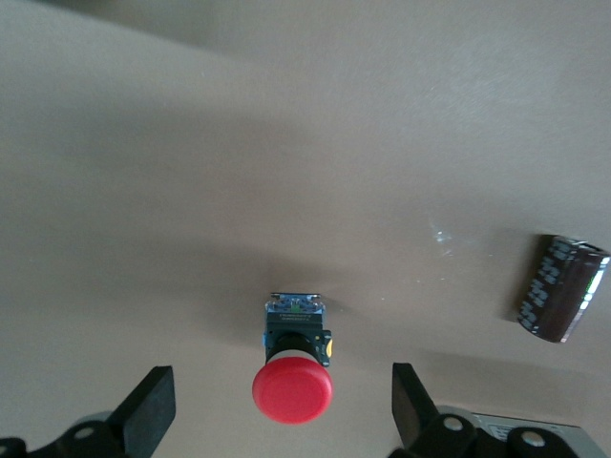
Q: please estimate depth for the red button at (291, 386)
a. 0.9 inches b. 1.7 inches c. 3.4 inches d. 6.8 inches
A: d
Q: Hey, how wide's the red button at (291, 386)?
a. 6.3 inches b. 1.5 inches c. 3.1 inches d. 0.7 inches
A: b
